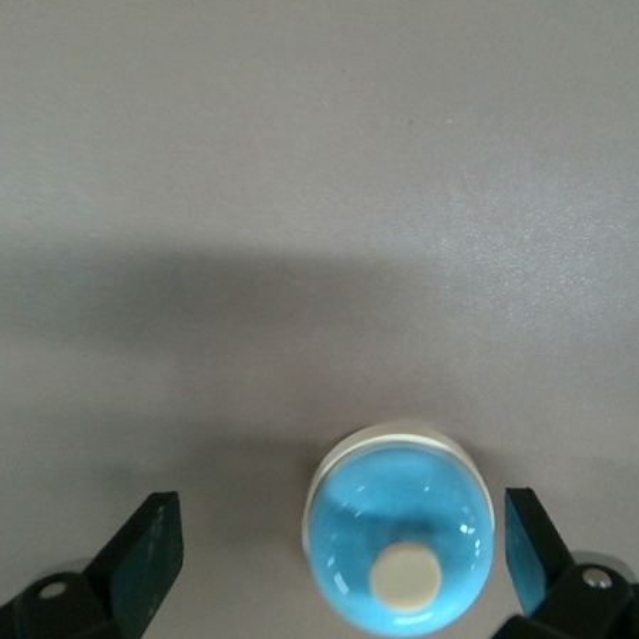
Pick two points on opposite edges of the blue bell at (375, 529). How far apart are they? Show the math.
Real size ≈ 5.8 cm
Opposite edges: (303, 529), (493, 529)
Apparent size = 493 - 303 = 190 px
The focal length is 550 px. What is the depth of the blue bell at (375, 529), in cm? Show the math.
Depth = focal length × real size / apparent size = 550 × 5.8 / 190 = 16.8 cm
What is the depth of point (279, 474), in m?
0.19
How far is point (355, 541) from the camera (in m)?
0.16
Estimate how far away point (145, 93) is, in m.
0.18
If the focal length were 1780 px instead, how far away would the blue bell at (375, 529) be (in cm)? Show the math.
Depth = focal length × real size / apparent size = 1780 × 5.8 / 190 = 54.3 cm
